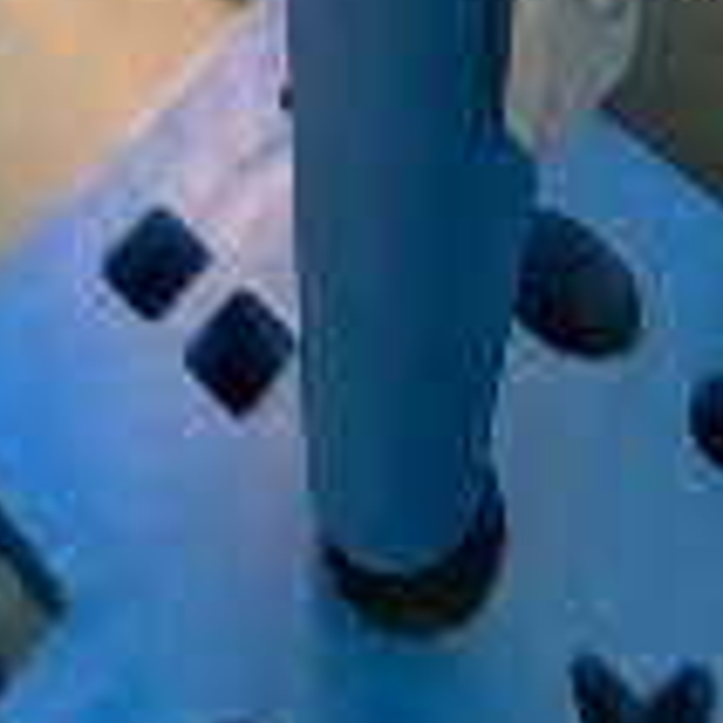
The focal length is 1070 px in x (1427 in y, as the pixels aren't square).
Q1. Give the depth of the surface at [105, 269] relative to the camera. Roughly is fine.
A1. 291 millimeters.

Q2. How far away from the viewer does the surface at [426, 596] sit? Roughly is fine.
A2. 265 millimeters.

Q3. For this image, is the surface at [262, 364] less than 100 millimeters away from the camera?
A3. No.

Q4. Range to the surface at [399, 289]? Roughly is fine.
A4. 159 millimeters.

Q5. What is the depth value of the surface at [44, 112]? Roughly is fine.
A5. 377 millimeters.

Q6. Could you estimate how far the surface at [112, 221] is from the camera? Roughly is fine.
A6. 295 millimeters.

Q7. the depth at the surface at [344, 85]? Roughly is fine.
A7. 136 millimeters.

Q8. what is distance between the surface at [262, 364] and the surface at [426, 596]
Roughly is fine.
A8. 68 millimeters.

